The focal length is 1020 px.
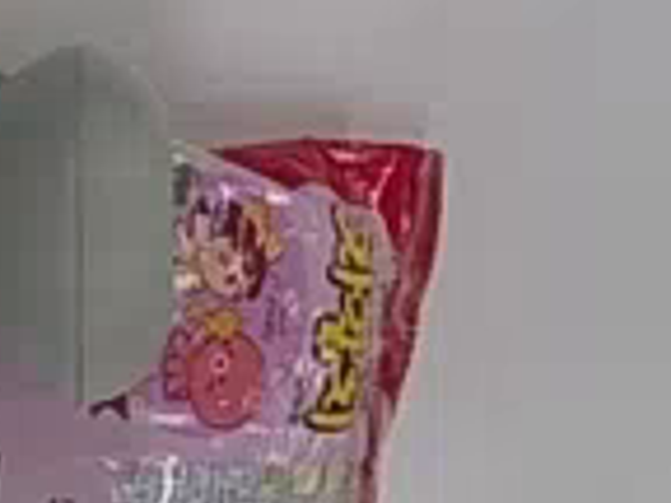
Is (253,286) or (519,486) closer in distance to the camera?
(253,286)

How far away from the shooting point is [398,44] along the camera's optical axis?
39.8 cm

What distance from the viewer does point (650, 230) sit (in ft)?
1.625

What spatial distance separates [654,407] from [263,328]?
28.2 centimetres

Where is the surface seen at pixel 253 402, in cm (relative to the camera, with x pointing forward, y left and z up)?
(28.9, 2.4, -4.3)

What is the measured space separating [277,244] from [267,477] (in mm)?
68

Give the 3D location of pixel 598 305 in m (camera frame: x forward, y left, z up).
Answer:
(0.479, -0.116, -0.024)

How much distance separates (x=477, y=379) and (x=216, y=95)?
0.170m

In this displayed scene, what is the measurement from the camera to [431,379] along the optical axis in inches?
16.62

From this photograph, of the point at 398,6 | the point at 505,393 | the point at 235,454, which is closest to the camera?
the point at 235,454

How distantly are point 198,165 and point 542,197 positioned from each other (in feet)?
0.704

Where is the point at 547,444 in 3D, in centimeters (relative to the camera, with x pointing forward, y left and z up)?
(46.7, -9.1, -8.5)

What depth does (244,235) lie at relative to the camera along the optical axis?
284 millimetres

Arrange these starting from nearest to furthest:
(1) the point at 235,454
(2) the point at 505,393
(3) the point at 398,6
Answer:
(1) the point at 235,454
(3) the point at 398,6
(2) the point at 505,393

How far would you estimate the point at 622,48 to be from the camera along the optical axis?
475 mm

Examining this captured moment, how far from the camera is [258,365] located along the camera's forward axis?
289 mm

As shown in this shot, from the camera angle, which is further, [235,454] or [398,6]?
[398,6]

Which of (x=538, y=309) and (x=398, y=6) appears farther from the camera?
(x=538, y=309)

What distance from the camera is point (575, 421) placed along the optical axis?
0.477 m

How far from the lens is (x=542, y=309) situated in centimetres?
45.7

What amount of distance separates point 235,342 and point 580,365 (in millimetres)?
237

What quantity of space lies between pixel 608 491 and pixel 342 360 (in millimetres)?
228

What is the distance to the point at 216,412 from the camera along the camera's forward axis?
27.9cm
